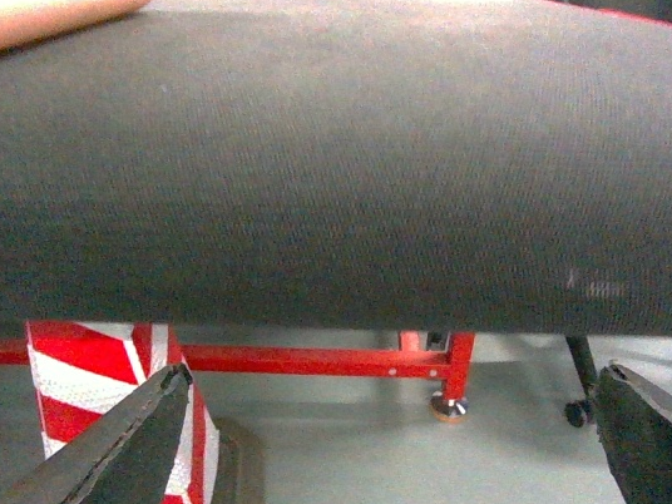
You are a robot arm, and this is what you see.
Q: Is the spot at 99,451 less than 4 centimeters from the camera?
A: nope
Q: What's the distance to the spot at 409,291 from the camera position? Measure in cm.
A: Approximately 17.4 centimeters.
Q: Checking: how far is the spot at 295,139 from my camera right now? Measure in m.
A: It's about 0.173 meters away.
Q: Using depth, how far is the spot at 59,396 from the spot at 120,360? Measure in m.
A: Just about 0.093 meters.
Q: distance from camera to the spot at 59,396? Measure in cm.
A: It's 61.9 centimeters away.
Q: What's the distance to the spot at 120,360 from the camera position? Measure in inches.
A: About 24.1 inches from the camera.
